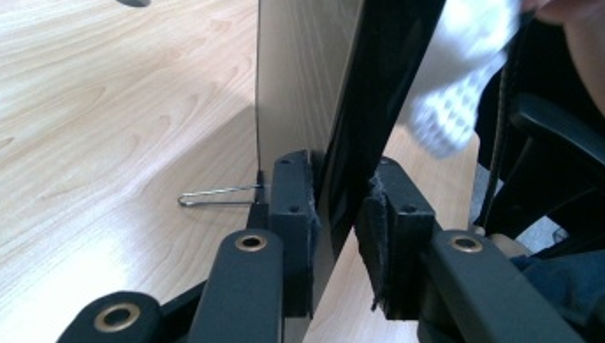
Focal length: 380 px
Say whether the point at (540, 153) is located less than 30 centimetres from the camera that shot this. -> no
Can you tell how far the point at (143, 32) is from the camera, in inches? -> 17.4 inches, roughly.
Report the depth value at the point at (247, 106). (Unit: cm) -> It's roughly 43.9 centimetres from the lens.
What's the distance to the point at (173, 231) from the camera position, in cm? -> 30.8 centimetres or so.
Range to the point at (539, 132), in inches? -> I'd estimate 17.9 inches.
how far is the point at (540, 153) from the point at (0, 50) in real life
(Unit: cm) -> Somewhere around 65.0 centimetres.
